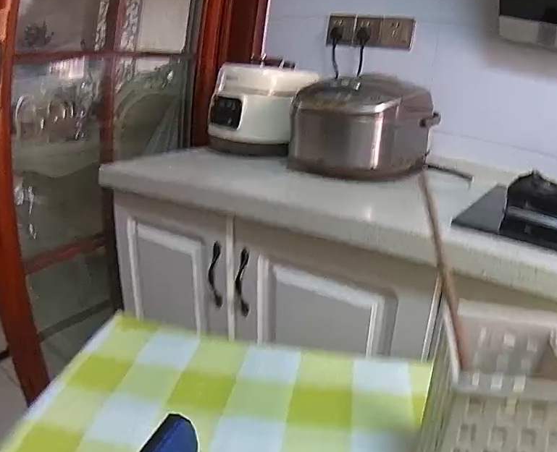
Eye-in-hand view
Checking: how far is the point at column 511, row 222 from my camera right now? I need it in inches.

25.5 inches

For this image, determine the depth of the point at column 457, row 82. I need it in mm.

1047 millimeters

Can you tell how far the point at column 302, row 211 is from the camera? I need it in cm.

67.9 centimeters

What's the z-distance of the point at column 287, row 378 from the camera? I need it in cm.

41.7 centimeters

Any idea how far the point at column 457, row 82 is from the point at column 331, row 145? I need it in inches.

17.6 inches

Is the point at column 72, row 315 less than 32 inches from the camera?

no

